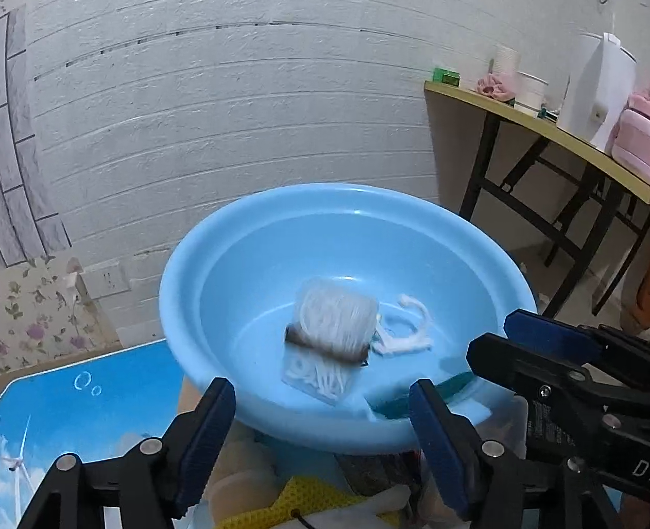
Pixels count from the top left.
1. Find the difference in distance from the camera, the point at [466, 237] versus the point at [515, 464]. [cm]
approximately 19.8 centimetres
2. what is distance of the point at [454, 281] to the camera
[cm]
approximately 26.3 centimetres
3. Determine whether the point at [324, 404] is located at a distance greater than 40 centimetres from the camera. (yes/no)
no
